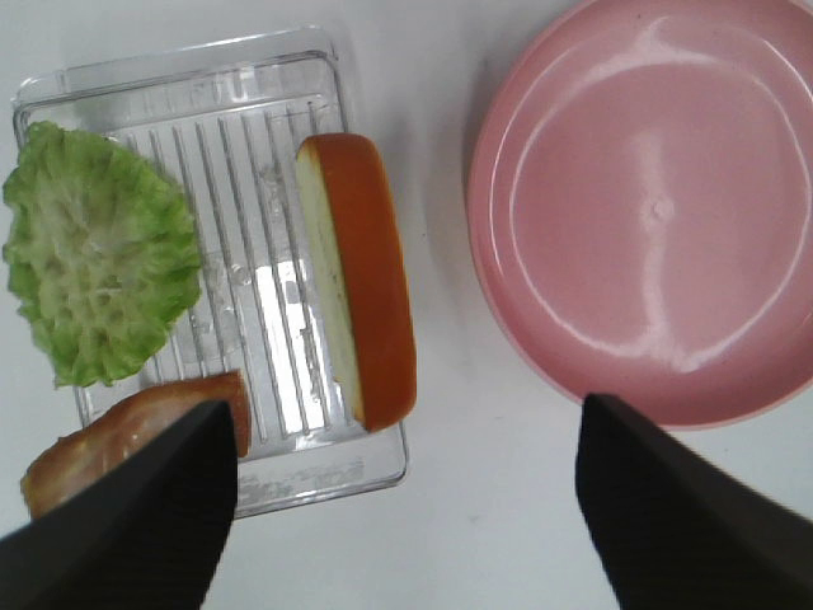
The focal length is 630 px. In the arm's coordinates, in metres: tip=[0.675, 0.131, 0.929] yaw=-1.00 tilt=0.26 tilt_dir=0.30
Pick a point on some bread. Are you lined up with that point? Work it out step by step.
Bread: pixel (362, 278)
Going straight down, the gripper lands at: (383, 359)
Offset right in the image ≈ -0.007 m
Offset up in the image ≈ 0.025 m
Image right, in the arm's axes = (cos(yaw), sin(yaw)) = (cos(-1.00), sin(-1.00)) = (0.540, -0.841)
Image up, in the arm's axes = (-sin(yaw), cos(yaw)) = (0.841, 0.540)
Move = offset right × image right + offset up × image up = -0.007 × (0.540, -0.841) + 0.025 × (0.841, 0.540) = (0.017, 0.019) m
Goal = tip + move = (0.675, 0.131) + (0.017, 0.019) = (0.692, 0.150) m
Length of the move = √(0.017² + 0.019²) = 0.025 m
Lined up (within 0.02 m)? 0.025 ≥ 0.02, so no
